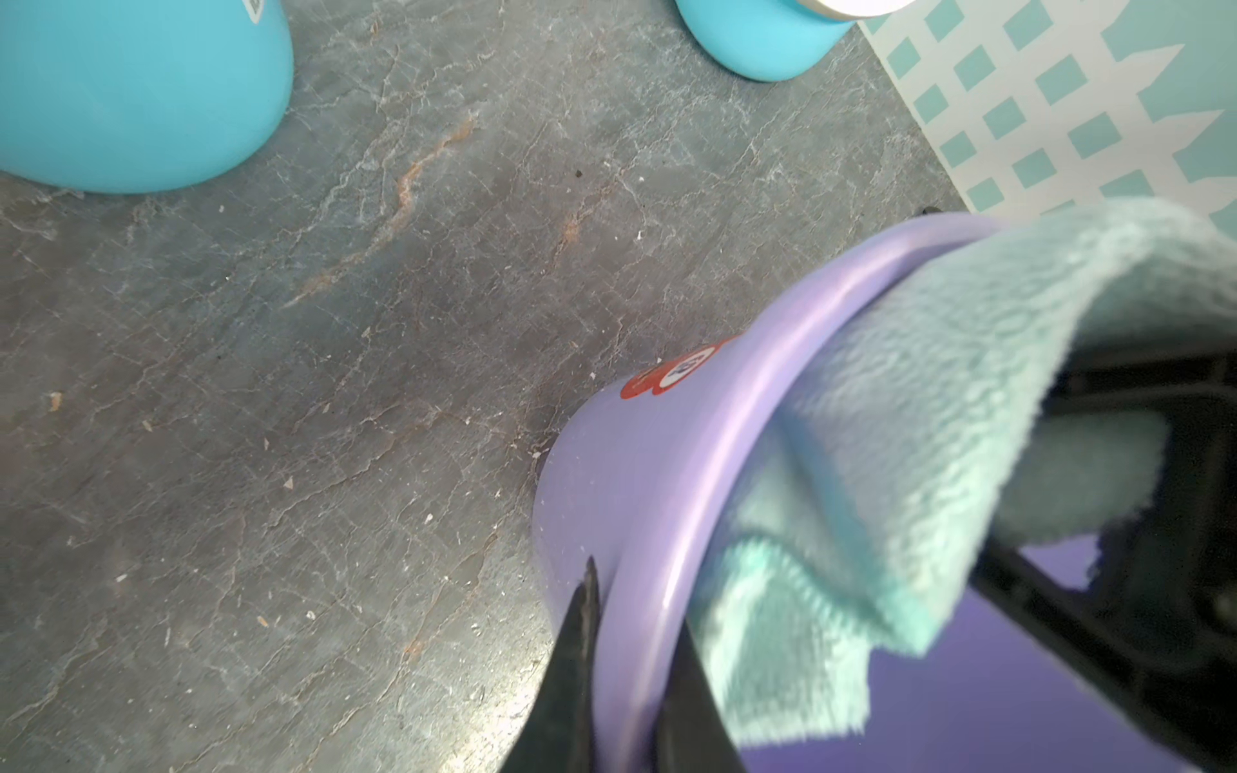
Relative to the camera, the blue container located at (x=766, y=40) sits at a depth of 362 millimetres.
